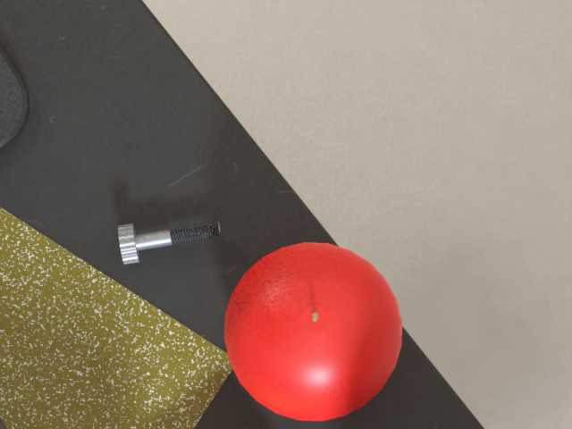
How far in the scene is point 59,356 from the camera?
68.9cm

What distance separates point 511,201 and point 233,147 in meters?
0.91

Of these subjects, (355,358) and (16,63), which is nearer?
(355,358)

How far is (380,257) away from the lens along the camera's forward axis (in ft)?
5.14

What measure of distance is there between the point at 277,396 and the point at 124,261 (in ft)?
0.36

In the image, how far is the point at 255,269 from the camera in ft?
2.11

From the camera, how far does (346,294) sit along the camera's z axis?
24.53 inches

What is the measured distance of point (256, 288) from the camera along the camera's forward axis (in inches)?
24.88

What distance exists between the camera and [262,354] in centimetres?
62.2

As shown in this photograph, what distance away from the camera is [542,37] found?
1.63 meters

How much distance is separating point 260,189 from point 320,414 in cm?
12.9

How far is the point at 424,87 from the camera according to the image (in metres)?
1.61

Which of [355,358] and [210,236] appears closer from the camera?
[355,358]

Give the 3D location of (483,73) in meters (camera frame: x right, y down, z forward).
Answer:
(0.226, -0.161, 1.616)

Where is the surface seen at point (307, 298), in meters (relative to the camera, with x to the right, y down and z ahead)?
(0.009, 0.037, 0.621)

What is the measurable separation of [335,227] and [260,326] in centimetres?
95.6
